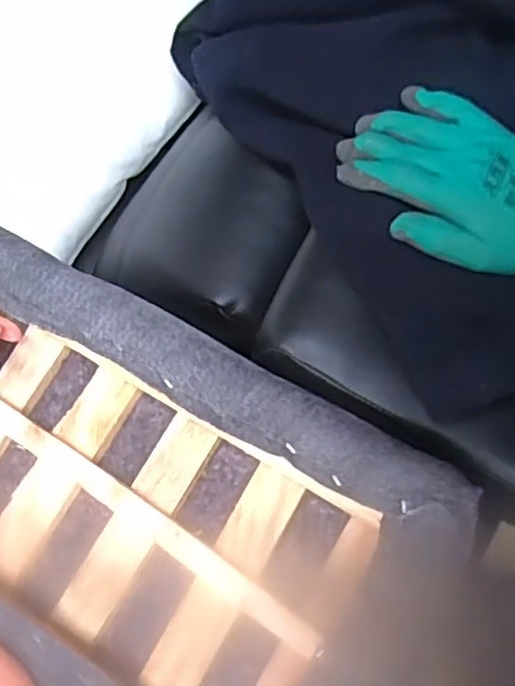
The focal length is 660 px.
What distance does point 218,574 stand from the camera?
18.23 inches

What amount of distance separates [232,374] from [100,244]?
0.392 m

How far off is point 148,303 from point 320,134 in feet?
0.693

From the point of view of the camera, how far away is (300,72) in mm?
641

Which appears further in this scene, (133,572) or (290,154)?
(290,154)

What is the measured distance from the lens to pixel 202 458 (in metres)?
0.525

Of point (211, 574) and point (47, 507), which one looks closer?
point (211, 574)

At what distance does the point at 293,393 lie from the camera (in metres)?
0.517

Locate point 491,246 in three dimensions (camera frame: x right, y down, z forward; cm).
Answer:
(17.1, -7.0, 54.0)

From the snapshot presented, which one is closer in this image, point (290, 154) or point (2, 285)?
point (2, 285)

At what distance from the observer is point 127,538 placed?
1.686ft

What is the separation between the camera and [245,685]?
485 mm

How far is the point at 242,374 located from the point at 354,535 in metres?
0.145

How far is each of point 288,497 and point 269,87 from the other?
0.386 metres

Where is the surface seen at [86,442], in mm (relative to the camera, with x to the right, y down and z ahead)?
(-148, 87, 547)

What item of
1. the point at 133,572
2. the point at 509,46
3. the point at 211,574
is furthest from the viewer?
the point at 509,46

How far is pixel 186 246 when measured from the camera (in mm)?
685

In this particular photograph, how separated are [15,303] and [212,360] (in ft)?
0.596

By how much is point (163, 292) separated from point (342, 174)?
0.208 metres

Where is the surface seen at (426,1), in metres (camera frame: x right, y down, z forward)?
(0.128, -0.269, 0.579)

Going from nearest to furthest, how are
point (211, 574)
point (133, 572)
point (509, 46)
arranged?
point (211, 574) < point (133, 572) < point (509, 46)

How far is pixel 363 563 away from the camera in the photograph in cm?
46.5

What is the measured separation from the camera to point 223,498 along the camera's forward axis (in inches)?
20.44
